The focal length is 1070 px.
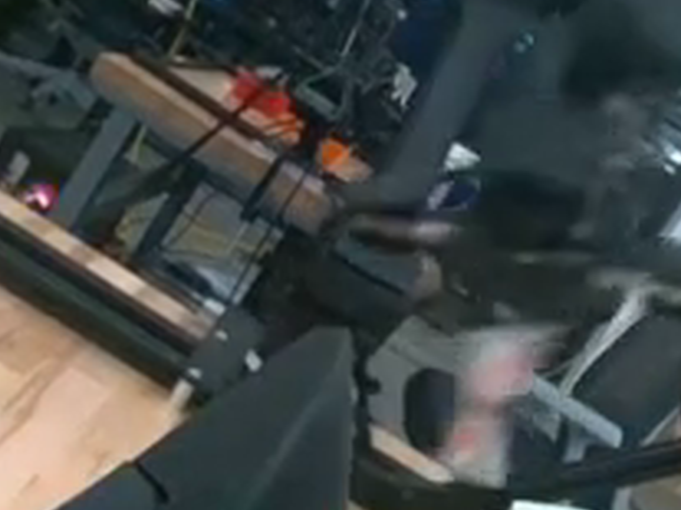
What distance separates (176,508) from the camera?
6.9 centimetres

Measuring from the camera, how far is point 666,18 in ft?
1.537

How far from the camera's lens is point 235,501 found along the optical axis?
70 mm

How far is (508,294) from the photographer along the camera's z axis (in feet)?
1.635

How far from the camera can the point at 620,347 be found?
2.477 m

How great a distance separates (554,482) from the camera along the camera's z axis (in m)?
0.780

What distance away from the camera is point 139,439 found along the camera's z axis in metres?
0.667

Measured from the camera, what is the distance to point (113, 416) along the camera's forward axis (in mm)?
674

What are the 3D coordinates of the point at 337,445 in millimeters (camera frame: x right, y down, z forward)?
(0, 16, 93)

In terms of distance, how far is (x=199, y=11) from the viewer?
4220 millimetres
